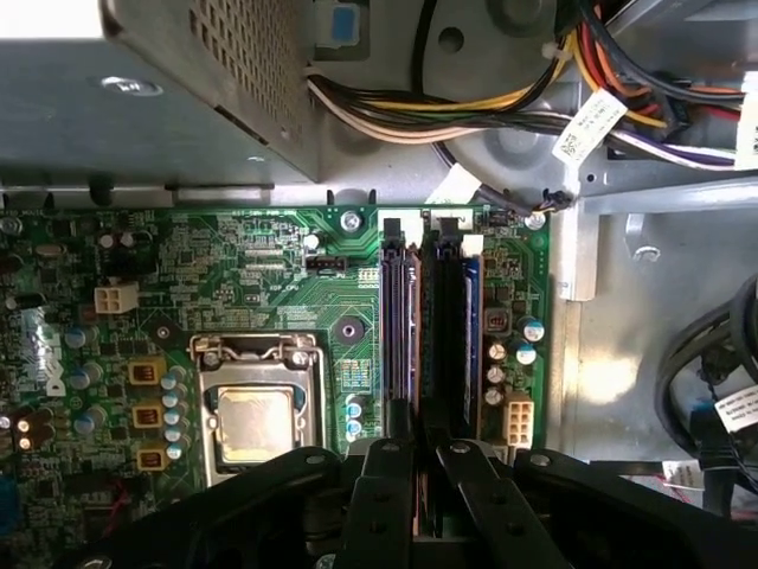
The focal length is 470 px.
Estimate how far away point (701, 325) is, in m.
0.199
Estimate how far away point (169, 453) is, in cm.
18.8
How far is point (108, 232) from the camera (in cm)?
18.2
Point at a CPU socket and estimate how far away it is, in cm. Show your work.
Location: (262, 379)
Edge pixels: (201, 411), (322, 396)
Size in the image = √((322 - 201)² + (411 - 396)²) = 122 px
Actual size ≈ 4.9 cm
Distance = focal length · actual size / size in the image = 470 · 4.9 / 122 = 18.9 cm
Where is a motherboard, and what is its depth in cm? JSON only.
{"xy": [185, 346], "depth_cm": 18.9}
